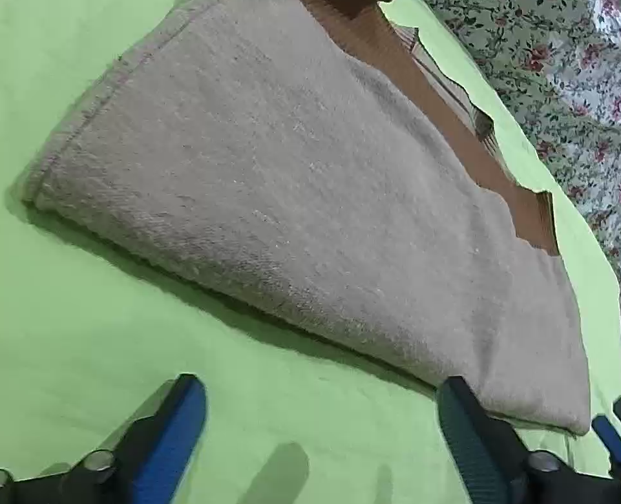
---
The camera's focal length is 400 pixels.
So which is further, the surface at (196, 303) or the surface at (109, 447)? surface at (196, 303)
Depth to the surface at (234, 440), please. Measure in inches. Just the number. 5.0
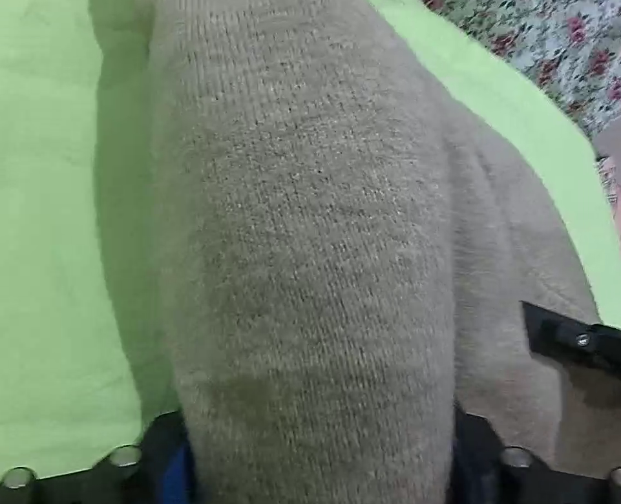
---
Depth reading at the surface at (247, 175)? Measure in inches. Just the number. 3.4
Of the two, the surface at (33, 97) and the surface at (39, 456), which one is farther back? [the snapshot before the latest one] surface at (33, 97)
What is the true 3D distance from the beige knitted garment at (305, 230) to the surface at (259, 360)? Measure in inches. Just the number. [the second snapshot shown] 1.1
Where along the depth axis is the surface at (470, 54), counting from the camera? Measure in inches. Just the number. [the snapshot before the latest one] 19.3
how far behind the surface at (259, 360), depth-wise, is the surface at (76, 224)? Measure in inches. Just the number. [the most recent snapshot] 1.0
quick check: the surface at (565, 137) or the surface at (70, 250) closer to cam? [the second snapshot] surface at (70, 250)
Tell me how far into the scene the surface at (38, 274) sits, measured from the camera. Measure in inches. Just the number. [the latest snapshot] 3.7
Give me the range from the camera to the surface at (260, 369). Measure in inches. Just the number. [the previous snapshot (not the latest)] 5.8
